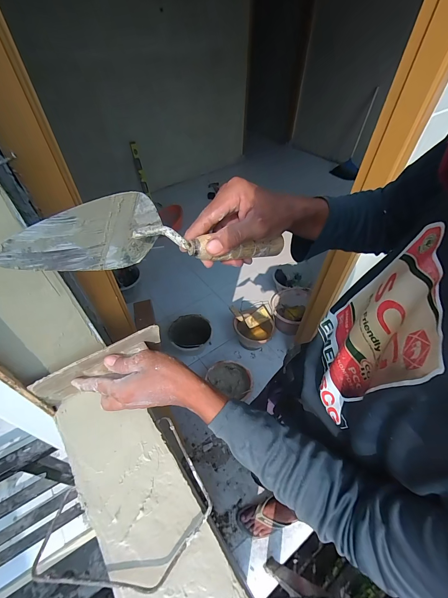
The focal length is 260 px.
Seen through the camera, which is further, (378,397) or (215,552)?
(215,552)

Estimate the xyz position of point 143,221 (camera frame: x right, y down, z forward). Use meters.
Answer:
(-0.088, -0.083, 0.288)

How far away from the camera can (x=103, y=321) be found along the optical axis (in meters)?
0.424

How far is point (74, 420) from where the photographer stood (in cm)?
35.6

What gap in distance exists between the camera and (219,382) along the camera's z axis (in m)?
1.379

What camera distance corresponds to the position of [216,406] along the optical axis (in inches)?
12.13

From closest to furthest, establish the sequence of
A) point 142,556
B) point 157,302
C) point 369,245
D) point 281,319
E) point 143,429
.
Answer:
point 142,556
point 143,429
point 369,245
point 281,319
point 157,302

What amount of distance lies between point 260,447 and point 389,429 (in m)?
0.131

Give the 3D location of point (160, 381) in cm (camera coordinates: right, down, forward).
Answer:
(-7.7, 10.1, 31.0)

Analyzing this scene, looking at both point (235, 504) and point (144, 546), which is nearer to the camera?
point (144, 546)

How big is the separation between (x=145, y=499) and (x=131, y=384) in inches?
5.48

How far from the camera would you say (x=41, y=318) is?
0.291 metres

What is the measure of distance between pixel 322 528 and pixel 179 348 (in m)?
1.249

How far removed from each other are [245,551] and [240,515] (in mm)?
115

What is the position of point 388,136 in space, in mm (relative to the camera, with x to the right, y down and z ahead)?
(415, -408, 718)

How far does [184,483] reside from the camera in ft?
1.035

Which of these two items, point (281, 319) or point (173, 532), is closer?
point (173, 532)

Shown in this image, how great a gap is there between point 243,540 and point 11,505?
85.5 centimetres

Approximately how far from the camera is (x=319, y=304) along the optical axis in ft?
4.019

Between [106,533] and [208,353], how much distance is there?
1.352 meters

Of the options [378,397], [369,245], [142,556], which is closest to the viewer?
[378,397]

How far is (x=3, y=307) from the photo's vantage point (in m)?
0.257

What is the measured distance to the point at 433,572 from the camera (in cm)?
18.9
